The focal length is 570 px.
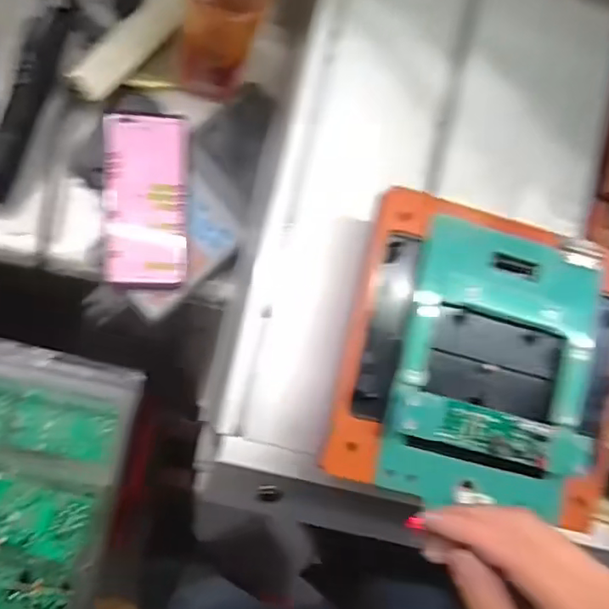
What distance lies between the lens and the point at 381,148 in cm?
46.7

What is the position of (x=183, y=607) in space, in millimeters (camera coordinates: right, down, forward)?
(-139, 350, 612)

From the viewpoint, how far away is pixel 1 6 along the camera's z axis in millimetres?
496

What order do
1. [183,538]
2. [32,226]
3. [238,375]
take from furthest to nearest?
[183,538], [32,226], [238,375]

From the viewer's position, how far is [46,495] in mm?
491

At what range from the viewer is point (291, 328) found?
43.4 cm

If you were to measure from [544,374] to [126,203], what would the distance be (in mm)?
378

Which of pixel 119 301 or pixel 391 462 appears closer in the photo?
pixel 391 462

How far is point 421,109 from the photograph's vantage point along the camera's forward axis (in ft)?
1.572

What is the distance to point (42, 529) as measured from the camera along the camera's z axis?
1.595ft

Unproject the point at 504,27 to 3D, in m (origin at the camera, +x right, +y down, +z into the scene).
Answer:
(0.152, -0.215, 0.495)

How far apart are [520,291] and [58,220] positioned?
0.410 m

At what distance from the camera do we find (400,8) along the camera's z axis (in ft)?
1.600

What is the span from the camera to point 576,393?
41.6 centimetres

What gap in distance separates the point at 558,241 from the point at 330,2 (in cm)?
25.1

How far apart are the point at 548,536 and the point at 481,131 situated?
31.5 centimetres

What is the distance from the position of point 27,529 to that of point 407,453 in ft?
1.184

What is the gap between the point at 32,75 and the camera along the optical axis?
495 millimetres

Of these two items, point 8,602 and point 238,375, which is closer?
point 238,375

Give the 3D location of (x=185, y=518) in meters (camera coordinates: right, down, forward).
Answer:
(-0.250, 0.451, 1.133)

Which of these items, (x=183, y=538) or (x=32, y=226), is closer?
(x=32, y=226)

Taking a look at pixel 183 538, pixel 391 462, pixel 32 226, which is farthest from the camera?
pixel 183 538

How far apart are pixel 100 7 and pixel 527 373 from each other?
484 mm
